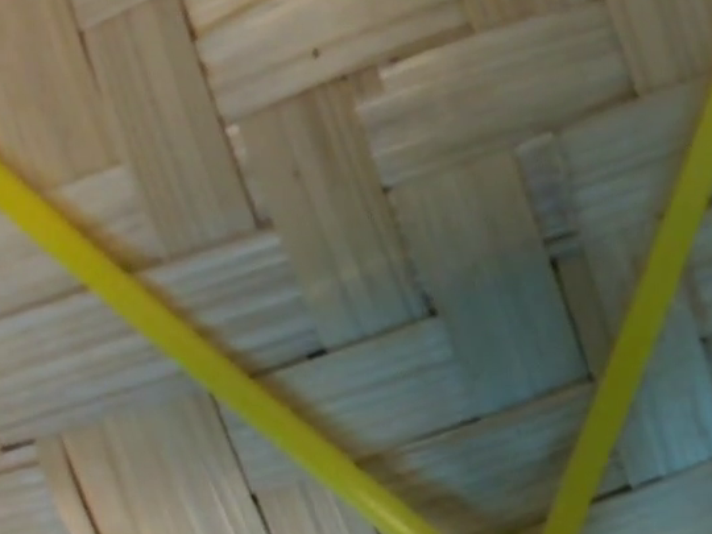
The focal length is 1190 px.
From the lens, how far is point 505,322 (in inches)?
5.27

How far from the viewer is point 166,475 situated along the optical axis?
0.14m

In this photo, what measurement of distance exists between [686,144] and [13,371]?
0.08m

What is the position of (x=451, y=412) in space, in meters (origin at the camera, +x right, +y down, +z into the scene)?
(0.011, 0.017, 0.136)

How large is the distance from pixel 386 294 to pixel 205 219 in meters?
0.02

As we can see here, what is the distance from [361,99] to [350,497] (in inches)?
1.78

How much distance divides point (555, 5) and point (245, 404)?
0.186 ft

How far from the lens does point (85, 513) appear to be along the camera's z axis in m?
0.15

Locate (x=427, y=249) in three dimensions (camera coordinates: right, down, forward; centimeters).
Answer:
(0.8, -0.2, 13.5)

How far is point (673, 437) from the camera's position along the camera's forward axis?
134mm

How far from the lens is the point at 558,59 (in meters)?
0.13

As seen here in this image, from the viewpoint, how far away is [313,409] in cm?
13.9

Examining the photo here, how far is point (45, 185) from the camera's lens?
143 mm

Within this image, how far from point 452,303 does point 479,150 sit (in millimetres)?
17

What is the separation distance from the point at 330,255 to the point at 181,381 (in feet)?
0.08

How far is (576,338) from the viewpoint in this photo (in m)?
0.13

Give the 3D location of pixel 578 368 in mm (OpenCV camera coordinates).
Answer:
(25, 11, 134)

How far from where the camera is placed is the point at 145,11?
0.456 feet
